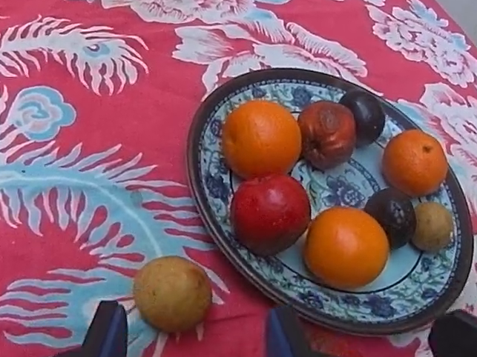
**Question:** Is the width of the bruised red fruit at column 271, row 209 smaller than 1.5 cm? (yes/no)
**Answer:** No

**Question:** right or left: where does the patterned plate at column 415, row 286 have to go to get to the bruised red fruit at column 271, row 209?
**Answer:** left

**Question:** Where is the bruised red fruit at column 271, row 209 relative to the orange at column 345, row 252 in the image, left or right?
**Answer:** left

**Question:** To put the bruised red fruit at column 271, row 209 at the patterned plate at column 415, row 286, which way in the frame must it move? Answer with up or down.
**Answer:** down

